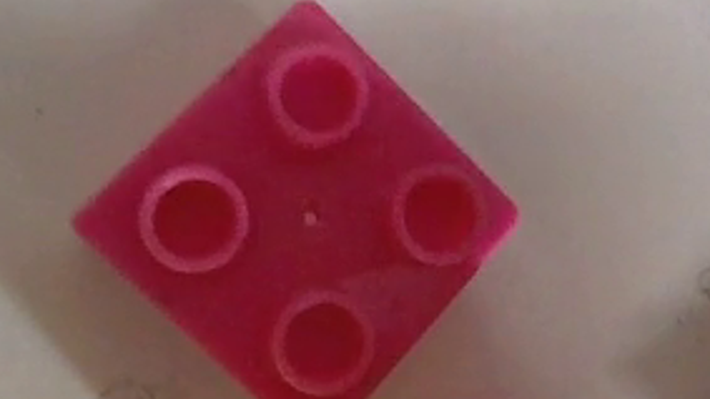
The breadth of the magenta-pink lego at pixel 304,219 is about 3.1cm.
The z-distance from the camera to the magenta-pink lego at pixel 304,219 is 9.3cm.
